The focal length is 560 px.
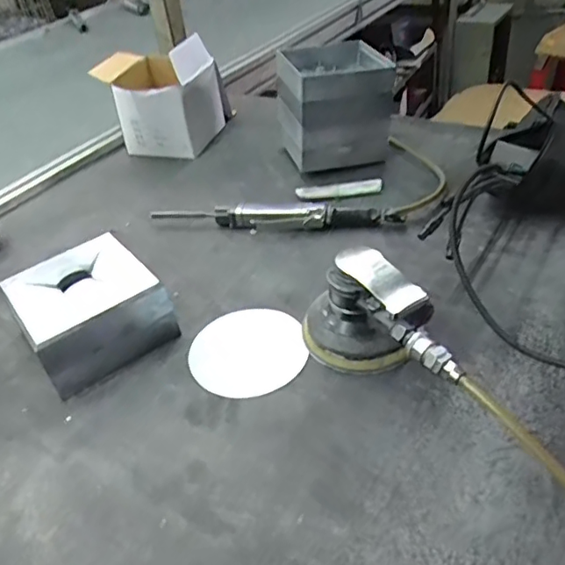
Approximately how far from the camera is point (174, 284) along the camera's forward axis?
64.5cm

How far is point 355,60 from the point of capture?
2.823 feet

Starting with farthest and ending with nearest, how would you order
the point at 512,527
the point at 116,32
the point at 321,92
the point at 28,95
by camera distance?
1. the point at 116,32
2. the point at 28,95
3. the point at 321,92
4. the point at 512,527

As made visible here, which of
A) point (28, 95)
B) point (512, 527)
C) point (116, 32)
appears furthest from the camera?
point (116, 32)

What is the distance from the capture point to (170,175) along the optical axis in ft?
2.856

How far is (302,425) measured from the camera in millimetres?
471

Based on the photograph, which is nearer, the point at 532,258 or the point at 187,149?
the point at 532,258

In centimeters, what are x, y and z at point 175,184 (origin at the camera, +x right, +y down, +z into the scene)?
(-16.2, -14.9, 84.5)

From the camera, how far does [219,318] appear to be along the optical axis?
583mm

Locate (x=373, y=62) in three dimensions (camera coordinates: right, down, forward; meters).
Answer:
(0.137, -0.331, 0.836)

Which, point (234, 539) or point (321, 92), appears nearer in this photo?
point (234, 539)

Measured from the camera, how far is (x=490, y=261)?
0.619 metres

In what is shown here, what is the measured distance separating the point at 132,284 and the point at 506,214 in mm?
452

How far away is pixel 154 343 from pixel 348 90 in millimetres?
437

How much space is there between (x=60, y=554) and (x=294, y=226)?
0.441 m

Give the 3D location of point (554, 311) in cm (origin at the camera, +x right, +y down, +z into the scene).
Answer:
(26.4, 2.9, 54.1)

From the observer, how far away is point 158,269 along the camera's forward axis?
67.2cm

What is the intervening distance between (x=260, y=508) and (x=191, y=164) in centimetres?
61.2

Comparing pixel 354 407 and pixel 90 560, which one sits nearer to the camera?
pixel 90 560

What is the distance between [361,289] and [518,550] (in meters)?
0.223

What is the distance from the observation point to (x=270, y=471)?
44.0cm

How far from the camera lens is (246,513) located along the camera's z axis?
1.359ft

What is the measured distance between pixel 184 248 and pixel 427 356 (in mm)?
379
